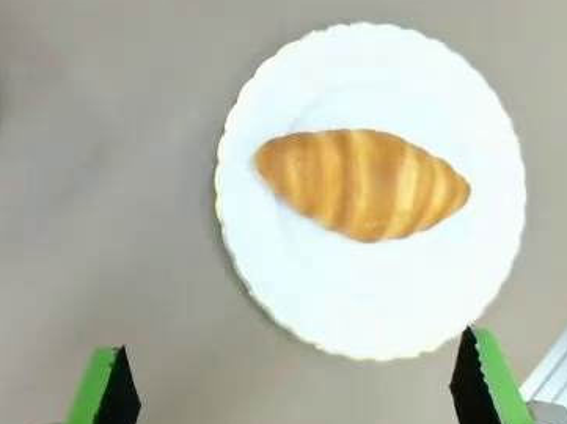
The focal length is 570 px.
Operator: check: width of the bread < 5 cm?
Robot: no
Operator: How much distance separates the camera from the bread?
Robot: I'd estimate 33.3 cm.
Operator: What is the real-world size of the bread at its longest?
Robot: 11.7 cm.
